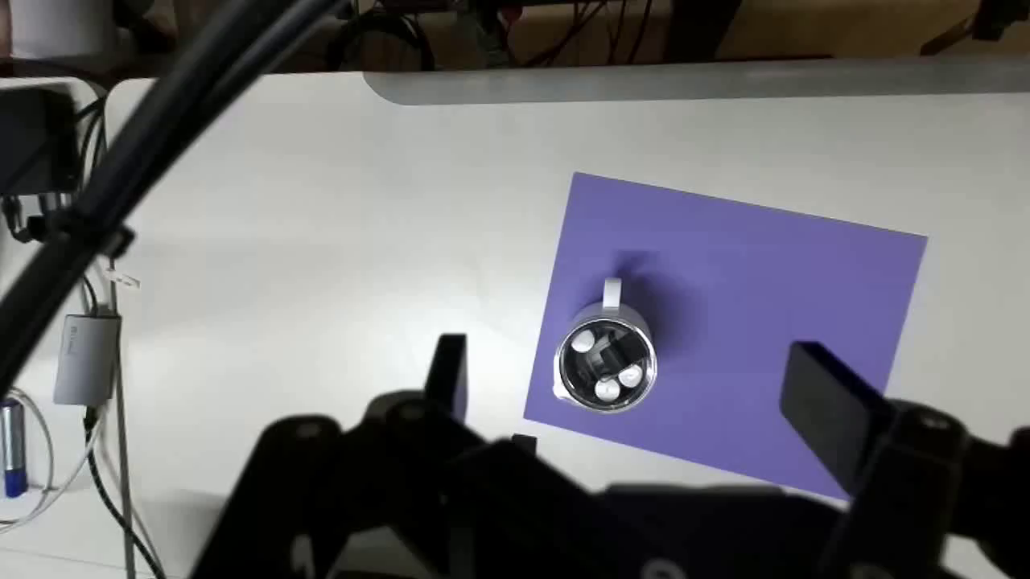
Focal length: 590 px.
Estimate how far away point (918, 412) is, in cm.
11.9
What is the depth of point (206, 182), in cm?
64.8
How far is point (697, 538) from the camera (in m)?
0.09
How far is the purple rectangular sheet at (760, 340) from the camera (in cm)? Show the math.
Real size ≈ 32.6 cm
Endpoints: (548, 294), (889, 369)
Apparent size = sqrt((889 - 548)^2 + (369 - 294)^2) = 349 px
Distance = focal length * real size / apparent size = 590 * 32.6 / 349 = 55.1 cm
